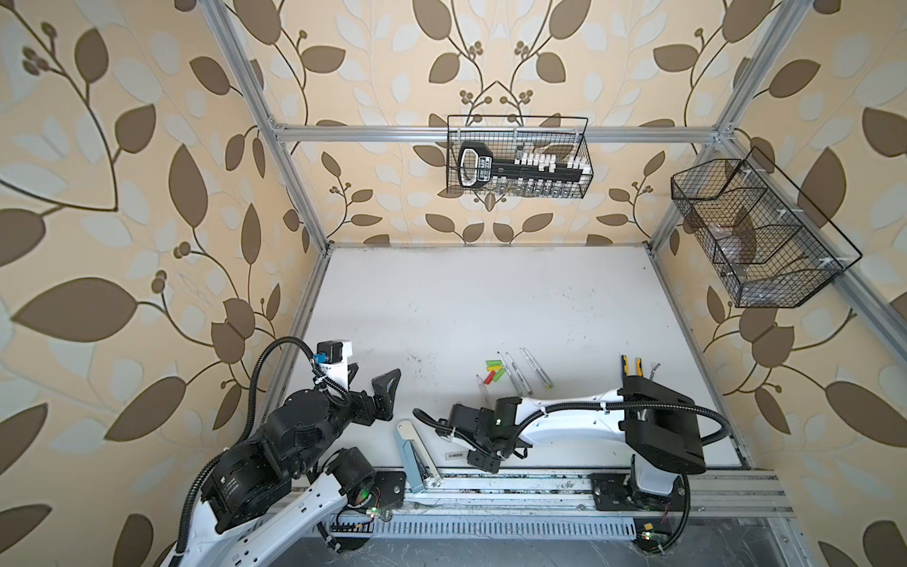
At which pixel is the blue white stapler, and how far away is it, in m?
(422, 473), 0.753 m
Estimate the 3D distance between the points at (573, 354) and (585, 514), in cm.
37.5
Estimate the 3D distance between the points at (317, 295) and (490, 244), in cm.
62.0
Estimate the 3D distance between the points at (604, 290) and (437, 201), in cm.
61.1
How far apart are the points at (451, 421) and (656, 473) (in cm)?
34.2
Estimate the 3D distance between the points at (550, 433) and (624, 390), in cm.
13.5
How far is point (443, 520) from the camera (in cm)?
72.0
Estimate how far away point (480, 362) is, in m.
0.948
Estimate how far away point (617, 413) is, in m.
0.465
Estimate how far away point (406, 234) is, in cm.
125.7
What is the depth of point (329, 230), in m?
1.258
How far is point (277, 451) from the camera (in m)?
0.449
